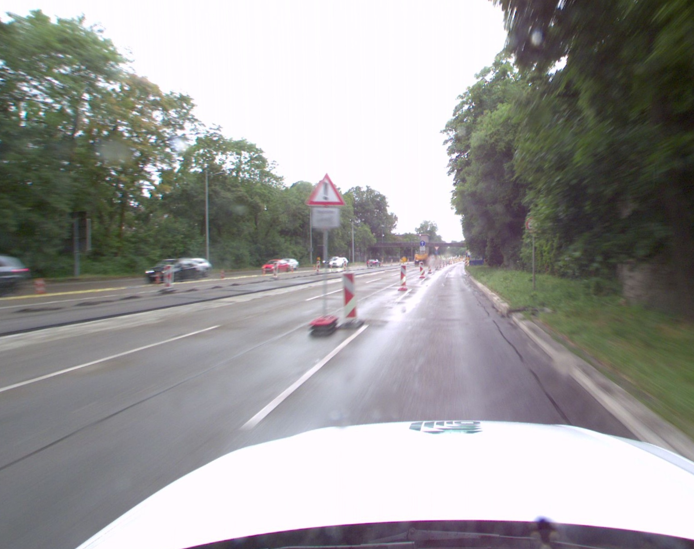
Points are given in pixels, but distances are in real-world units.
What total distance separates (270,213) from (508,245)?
3942 cm

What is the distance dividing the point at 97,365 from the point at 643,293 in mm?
10261

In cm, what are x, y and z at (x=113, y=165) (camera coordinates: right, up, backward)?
(-1653, 807, -3635)

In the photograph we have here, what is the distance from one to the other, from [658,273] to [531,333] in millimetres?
3298

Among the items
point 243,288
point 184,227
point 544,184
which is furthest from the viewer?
point 184,227

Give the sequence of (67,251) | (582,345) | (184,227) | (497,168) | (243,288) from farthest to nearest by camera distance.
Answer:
(184,227) > (67,251) > (497,168) > (243,288) > (582,345)

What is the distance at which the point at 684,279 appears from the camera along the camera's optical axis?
6.33 meters

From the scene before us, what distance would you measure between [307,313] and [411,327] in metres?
4.18

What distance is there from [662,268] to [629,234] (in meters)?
2.94

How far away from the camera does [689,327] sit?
5.62 metres

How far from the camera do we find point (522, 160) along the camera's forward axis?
813cm

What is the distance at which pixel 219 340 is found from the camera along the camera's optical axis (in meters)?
9.09

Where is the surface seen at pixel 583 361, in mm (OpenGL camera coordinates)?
(3159, -1151, -5302)

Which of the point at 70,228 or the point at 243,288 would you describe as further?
the point at 70,228

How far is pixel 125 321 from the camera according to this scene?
12683 millimetres

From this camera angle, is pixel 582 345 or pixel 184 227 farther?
pixel 184 227

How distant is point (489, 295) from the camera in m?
16.1

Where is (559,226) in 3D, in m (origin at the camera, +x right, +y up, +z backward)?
(3.95, 0.86, -7.36)

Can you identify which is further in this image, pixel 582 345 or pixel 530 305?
pixel 530 305

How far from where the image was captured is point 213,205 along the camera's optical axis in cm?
4906

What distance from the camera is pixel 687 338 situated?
490 cm

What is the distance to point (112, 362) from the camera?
750cm

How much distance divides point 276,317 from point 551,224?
7.48 m
